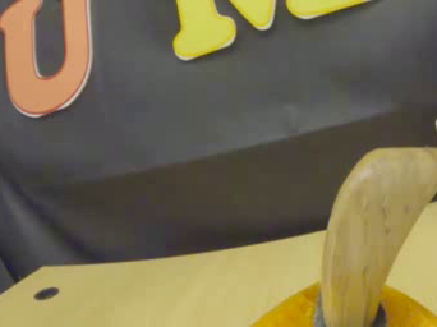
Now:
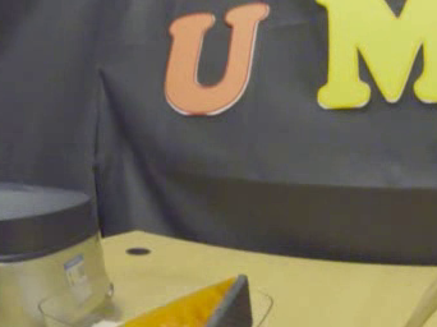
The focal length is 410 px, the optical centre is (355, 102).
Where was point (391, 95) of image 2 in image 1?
[261, 21]
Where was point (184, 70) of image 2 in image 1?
[23, 66]
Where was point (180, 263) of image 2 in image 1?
[95, 295]
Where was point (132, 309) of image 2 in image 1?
out of view
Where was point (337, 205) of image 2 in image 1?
[238, 174]
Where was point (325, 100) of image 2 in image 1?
[183, 50]
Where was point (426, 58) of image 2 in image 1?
out of view
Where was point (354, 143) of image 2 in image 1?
[233, 94]
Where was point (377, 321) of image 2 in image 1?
hidden
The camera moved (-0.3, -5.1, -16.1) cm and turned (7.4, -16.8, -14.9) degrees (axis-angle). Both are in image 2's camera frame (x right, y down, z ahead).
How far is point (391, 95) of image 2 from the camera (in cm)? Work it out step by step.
In image 1: (261, 21)
Lens distortion: too large to triangulate
Estimated depth ≈ 78.3 cm
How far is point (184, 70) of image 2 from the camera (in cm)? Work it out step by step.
In image 1: (23, 66)
Lens distortion: too large to triangulate
Estimated depth ≈ 100.2 cm
